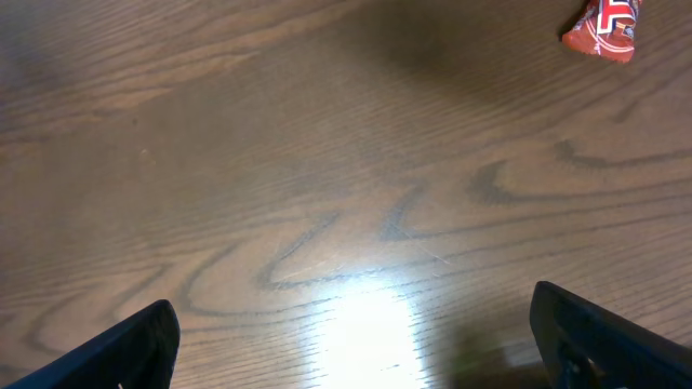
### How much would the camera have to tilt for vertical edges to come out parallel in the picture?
about 80 deg

